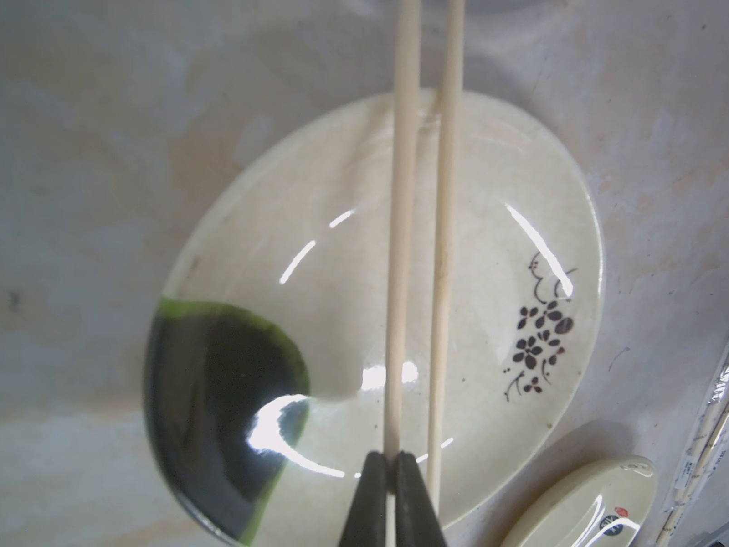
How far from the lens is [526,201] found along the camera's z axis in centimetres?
10.2

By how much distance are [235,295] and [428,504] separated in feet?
0.22

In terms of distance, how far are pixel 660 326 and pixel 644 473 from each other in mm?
102

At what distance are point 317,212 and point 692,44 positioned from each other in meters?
0.15

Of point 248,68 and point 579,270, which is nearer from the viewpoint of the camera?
point 248,68

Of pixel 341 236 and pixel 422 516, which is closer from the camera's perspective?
pixel 422 516

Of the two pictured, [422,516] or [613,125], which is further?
[613,125]

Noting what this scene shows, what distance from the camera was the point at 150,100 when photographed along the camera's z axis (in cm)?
6.9

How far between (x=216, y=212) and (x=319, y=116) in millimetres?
33

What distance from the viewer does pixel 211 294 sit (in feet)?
0.25

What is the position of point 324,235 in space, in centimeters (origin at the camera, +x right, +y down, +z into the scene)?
(-1.1, -0.9, 8.6)

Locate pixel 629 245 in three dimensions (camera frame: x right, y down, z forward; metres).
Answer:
(0.123, -0.012, 0.135)

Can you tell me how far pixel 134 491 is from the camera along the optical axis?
0.09 metres

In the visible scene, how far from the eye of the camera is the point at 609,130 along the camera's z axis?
110 mm

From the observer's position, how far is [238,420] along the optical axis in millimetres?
91

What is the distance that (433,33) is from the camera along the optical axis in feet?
0.27

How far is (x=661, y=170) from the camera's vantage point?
126 millimetres

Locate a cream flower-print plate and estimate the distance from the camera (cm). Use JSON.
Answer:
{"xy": [501, 213], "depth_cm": 10.2}
